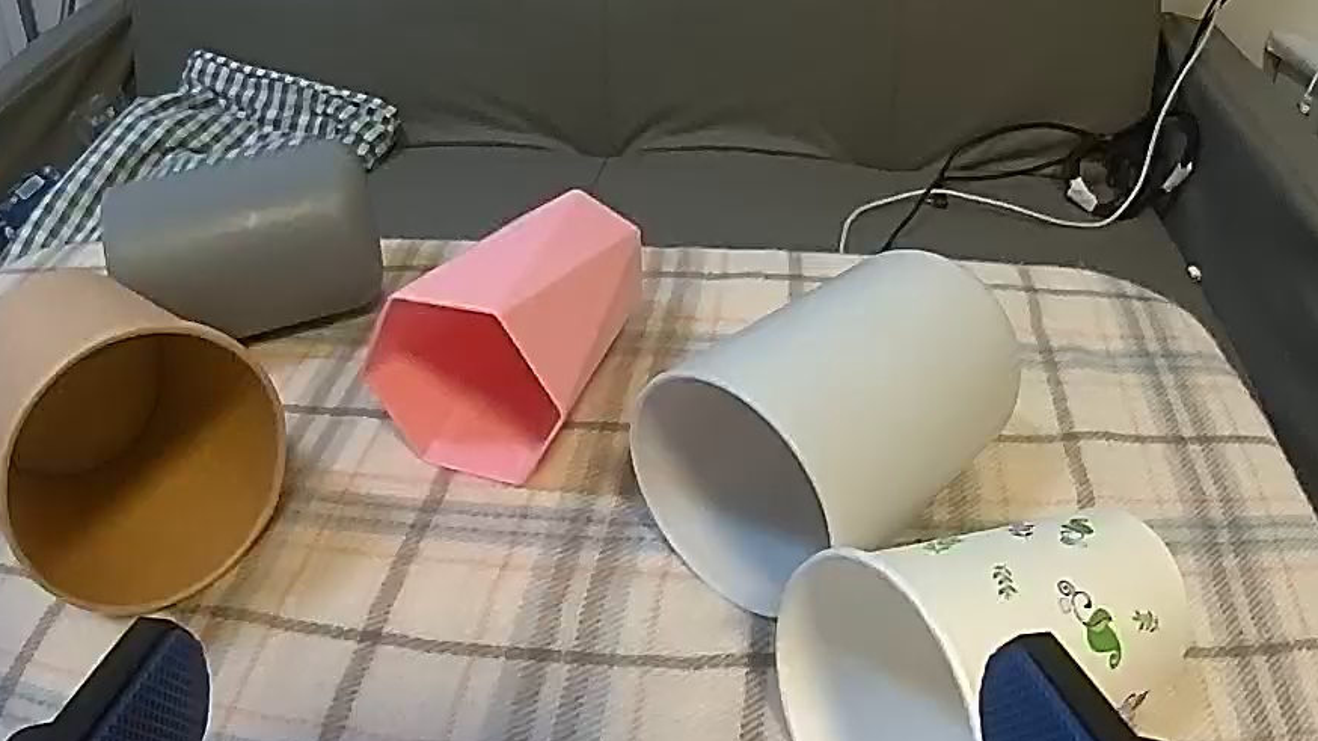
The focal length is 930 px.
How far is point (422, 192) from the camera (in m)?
0.884
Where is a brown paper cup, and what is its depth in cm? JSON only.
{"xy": [133, 441], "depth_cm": 29.9}
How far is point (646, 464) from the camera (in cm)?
25.8
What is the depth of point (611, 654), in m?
0.235
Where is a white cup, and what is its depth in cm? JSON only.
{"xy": [804, 433], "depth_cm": 20.5}
